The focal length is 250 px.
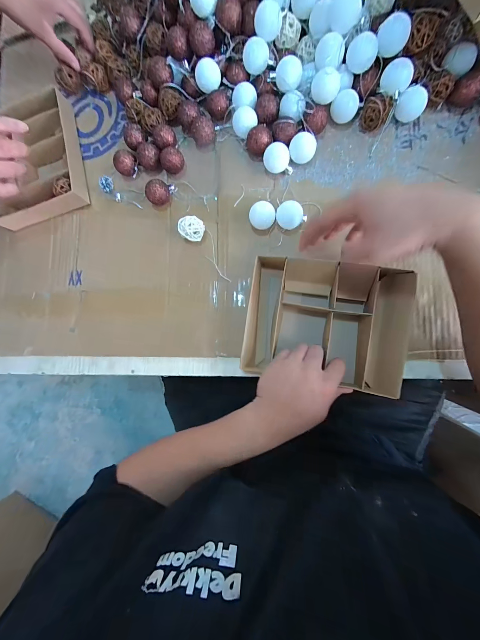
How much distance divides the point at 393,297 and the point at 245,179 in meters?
0.288

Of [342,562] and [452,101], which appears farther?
[452,101]

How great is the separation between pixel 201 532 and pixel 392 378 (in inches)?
10.96

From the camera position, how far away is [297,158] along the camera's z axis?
1.283ft

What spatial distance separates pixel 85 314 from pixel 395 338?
1.605 feet

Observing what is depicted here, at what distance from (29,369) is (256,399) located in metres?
0.421

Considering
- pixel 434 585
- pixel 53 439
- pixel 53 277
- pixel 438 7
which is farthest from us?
pixel 53 439

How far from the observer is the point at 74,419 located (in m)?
1.248

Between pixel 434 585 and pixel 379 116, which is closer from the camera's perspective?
pixel 434 585

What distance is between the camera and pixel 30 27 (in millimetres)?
402

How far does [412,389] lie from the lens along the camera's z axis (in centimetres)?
48.4

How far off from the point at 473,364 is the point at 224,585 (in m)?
0.331

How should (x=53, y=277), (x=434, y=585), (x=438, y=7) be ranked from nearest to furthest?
(x=434, y=585)
(x=438, y=7)
(x=53, y=277)

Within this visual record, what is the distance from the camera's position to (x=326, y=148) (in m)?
0.394

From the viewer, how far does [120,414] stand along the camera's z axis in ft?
3.953

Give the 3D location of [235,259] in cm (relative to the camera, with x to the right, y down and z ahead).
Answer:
(-0.7, -9.6, 40.7)

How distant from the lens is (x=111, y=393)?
1205 millimetres

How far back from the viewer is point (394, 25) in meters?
0.326

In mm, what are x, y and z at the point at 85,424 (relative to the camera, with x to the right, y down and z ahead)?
(-755, 511, 1241)

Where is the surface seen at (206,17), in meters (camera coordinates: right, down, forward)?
(-0.049, -0.436, 0.366)

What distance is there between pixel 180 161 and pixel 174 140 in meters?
0.044

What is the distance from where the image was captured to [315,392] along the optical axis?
303 mm
